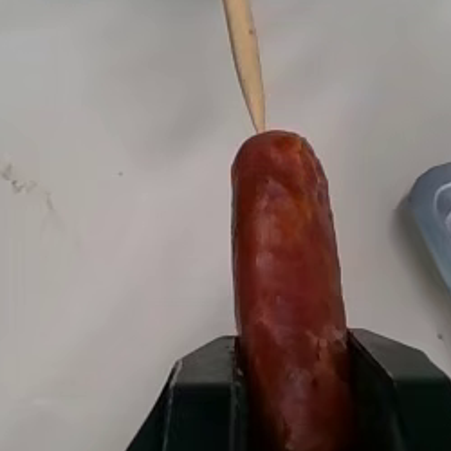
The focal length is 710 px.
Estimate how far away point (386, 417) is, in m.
0.073
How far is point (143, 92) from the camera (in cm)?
26.0
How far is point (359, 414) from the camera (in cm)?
8.2
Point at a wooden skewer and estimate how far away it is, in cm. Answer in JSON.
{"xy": [237, 2], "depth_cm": 15.3}
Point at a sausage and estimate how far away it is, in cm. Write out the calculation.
Position in the image: (289, 287)
Opposite edges: (236, 303), (340, 290)
Size in pixels = sqrt((340 - 236)**2 + (303 - 290)**2) = 105 px
Real size ~ 1.4 cm
Distance = focal length * real size / size in pixels = 710 * 1.4 / 105 = 9.5 cm
